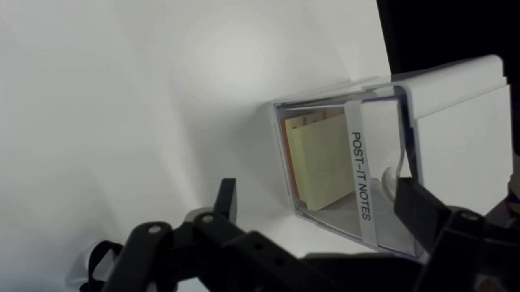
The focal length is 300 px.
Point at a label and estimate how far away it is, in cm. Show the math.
Position in the image: (352, 106)
Edges: (352, 100), (370, 244)
Apparent size = √((370 - 352)² + (244 - 100)²) = 145 px
Physical size ≈ 9.7 cm
Depth = focal length · physical size / apparent size = 300 · 9.7 / 145 = 20.1 cm
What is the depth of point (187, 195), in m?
0.23
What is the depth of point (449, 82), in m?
0.17
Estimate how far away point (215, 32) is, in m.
0.23
